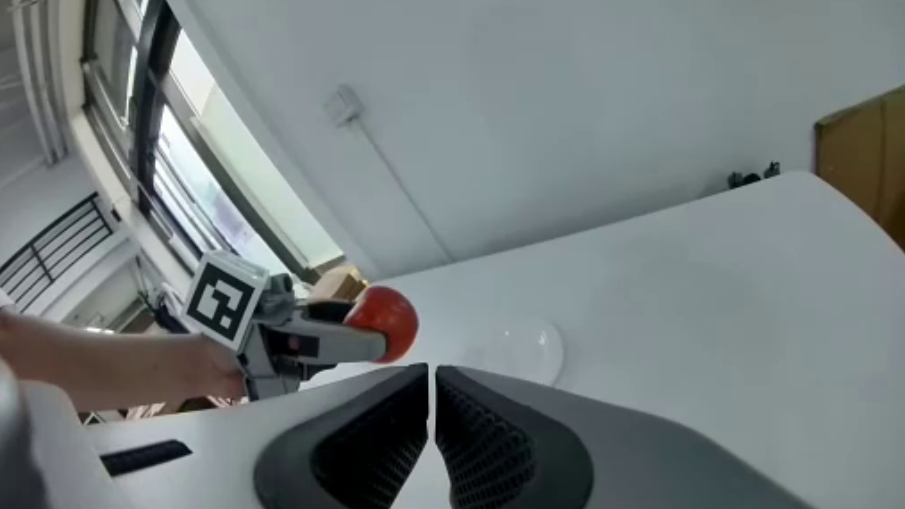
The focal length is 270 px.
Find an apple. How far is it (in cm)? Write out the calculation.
Position in the image: (384, 315)
Opposite edges: (361, 293), (408, 349)
Size in the image = sqrt((408 - 361)^2 + (349 - 293)^2) = 73 px
Physical size ≈ 6.8 cm
Distance from the camera = focal length * physical size / size in the image = 270 * 6.8 / 73 = 25.2 cm
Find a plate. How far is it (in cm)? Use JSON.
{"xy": [513, 349], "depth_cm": 37.1}
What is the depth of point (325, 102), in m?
0.622
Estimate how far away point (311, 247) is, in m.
1.517
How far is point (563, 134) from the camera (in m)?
0.513
